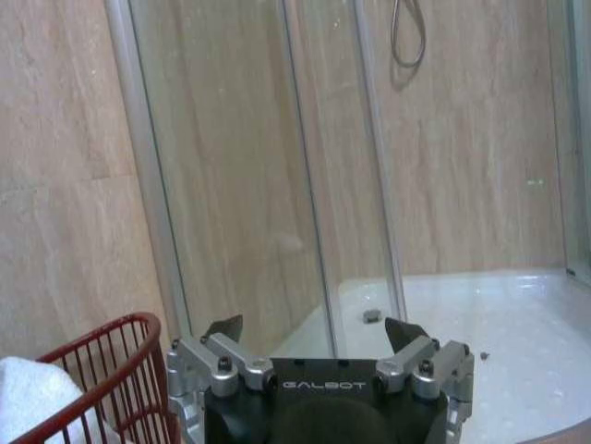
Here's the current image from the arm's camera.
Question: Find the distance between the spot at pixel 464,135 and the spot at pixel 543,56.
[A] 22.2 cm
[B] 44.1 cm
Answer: [A]

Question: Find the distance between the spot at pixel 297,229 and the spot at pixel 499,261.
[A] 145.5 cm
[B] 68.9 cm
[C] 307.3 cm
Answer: [B]

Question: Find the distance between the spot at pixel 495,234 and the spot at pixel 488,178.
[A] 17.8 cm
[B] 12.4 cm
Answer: [B]

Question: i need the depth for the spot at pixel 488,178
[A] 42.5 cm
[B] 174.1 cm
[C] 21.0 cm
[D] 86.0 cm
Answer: [D]

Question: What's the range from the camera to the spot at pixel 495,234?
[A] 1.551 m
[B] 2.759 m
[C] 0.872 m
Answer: [C]

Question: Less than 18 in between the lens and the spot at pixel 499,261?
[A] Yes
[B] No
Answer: [B]

